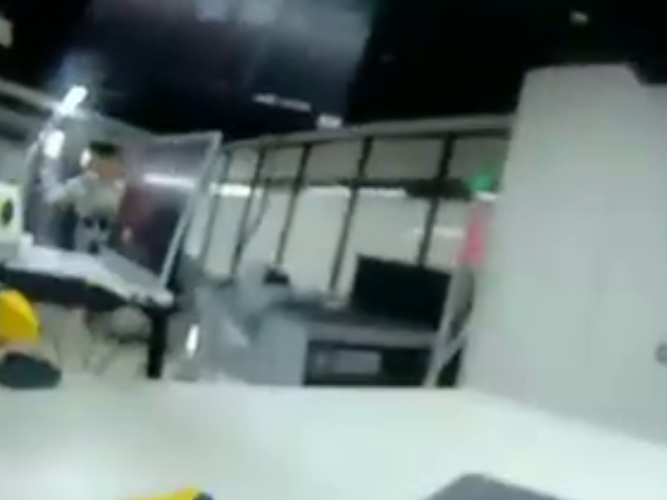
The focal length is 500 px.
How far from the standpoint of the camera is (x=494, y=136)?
391.3cm

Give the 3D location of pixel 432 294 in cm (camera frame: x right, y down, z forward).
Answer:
(68.4, 30.7, 345.0)

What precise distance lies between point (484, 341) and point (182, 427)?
2.64 meters

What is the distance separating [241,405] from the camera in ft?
2.33

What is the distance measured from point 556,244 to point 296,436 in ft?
8.32

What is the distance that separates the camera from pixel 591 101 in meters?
2.78

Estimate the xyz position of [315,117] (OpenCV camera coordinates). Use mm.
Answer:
(-33, -192, 728)

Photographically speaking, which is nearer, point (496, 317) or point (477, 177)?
point (496, 317)

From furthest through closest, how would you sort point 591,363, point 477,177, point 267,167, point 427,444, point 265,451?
point 267,167
point 477,177
point 591,363
point 427,444
point 265,451

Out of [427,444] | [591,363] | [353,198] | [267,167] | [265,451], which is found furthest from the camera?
[267,167]

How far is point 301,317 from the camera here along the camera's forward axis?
8.148ft

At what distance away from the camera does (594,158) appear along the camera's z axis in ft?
8.85

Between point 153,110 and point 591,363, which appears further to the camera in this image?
point 591,363

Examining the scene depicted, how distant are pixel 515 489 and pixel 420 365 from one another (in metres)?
2.61

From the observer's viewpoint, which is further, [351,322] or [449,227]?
[449,227]

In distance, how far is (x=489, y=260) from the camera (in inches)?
118.95

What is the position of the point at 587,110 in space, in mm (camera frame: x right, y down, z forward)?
(1534, -905, 2786)

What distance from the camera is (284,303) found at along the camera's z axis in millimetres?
2627

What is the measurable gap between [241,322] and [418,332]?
1.01m

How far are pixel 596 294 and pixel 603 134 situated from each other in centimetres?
99.5

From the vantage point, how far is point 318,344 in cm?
247.6

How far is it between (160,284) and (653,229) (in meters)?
2.62

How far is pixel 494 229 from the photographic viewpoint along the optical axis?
305.4 centimetres
